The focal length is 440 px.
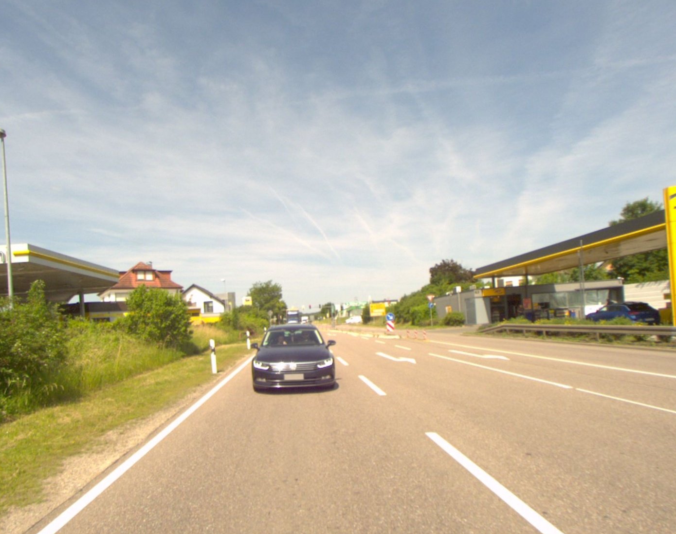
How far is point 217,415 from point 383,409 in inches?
118

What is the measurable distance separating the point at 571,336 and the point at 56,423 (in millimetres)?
22209

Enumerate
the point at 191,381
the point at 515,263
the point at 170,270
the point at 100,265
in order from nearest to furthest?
1. the point at 191,381
2. the point at 100,265
3. the point at 515,263
4. the point at 170,270

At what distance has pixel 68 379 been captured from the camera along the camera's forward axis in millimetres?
9819

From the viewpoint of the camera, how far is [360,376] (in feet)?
40.6

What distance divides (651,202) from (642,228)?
44661mm

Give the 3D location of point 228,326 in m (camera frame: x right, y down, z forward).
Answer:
(-10.29, 5.56, 39.41)

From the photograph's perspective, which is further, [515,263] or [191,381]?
[515,263]

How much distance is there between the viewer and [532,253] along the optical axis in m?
34.7

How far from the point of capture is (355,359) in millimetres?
17593

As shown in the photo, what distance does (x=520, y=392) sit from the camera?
363 inches

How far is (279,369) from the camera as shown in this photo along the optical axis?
8.94 metres

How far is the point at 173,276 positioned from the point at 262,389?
5279 centimetres

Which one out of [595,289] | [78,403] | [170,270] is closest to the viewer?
[78,403]

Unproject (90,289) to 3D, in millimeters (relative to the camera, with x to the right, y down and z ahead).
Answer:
(-22537, 2020, 37982)

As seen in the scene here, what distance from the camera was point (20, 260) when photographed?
22.7m

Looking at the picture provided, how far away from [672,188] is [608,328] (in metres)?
5.76

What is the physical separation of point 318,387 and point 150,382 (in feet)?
18.6

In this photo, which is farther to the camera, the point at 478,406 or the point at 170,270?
the point at 170,270

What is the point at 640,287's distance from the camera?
48.2m

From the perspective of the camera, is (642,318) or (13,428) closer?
(13,428)

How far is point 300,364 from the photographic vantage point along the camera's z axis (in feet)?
31.8

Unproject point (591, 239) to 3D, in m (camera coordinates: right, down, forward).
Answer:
(14.68, -1.36, 28.35)
